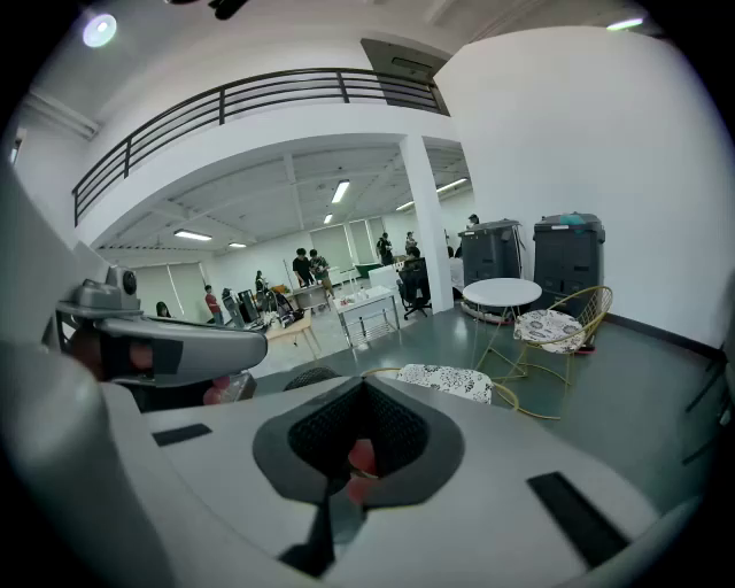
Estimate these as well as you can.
[INFO] foreground pick, the point at (270,337) vs the point at (443,284): The point at (270,337).
[INFO] foreground pick, the point at (518,373) vs the point at (354,307): The point at (518,373).
[INFO] foreground pick, the point at (439,383) vs the point at (416,285): The point at (439,383).
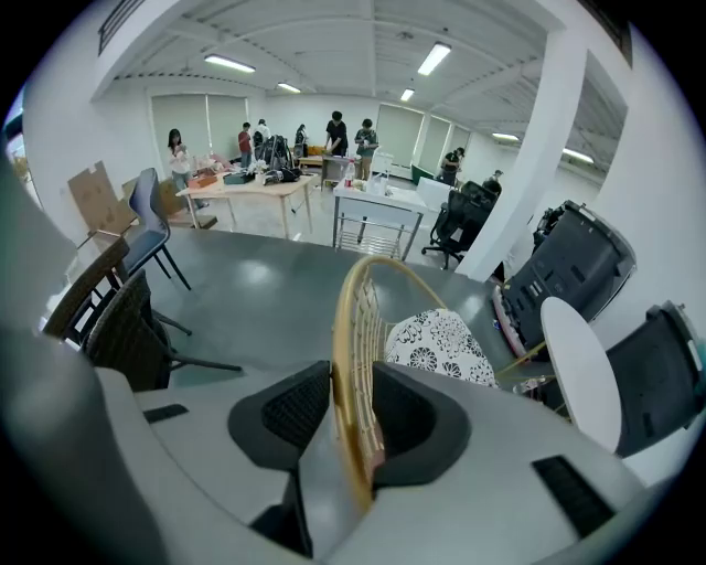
[INFO] foreground pick, the point at (416,205) vs the point at (295,330): The point at (295,330).
[INFO] foreground pick, the point at (236,190) vs the point at (287,158): The point at (236,190).
[INFO] foreground pick, the point at (468,274) vs the point at (383,295): The point at (383,295).
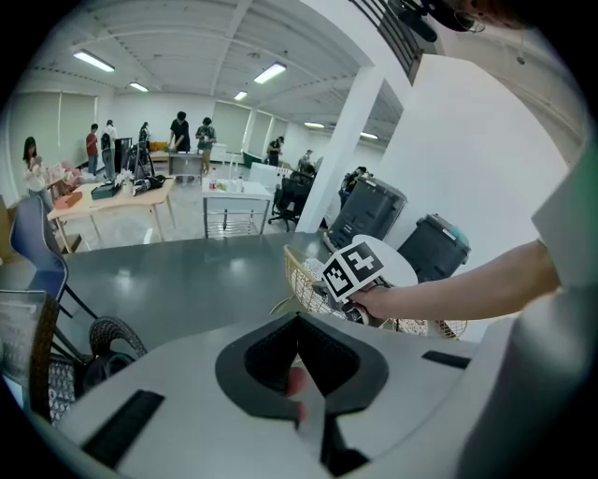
[INFO] foreground pick, the point at (216,249) vs the point at (175,168): The point at (216,249).
[INFO] foreground pick, the point at (219,253) vs the point at (362,199): The point at (219,253).
[INFO] foreground pick, the point at (200,184) vs the point at (240,268): The point at (240,268).
